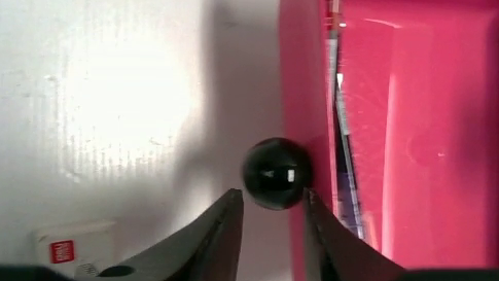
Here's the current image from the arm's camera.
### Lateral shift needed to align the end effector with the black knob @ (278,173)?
Right by 0.2 centimetres

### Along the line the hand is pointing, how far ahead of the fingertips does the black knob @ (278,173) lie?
1.2 centimetres

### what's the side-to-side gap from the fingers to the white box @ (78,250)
Left by 7.8 centimetres

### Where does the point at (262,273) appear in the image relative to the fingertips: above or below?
Below

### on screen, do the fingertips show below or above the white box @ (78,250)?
Above

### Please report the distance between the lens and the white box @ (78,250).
16.0 centimetres

